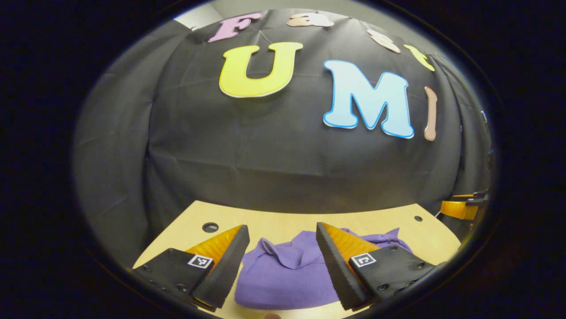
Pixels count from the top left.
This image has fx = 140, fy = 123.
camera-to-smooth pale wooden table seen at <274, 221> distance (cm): 48
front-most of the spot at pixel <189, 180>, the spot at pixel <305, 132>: spot at pixel <305, 132>
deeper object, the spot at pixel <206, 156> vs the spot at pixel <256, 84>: spot at pixel <206, 156>
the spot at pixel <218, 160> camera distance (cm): 54
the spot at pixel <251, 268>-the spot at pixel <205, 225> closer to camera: spot at pixel <251, 268>
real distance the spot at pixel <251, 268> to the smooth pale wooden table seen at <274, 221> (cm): 23
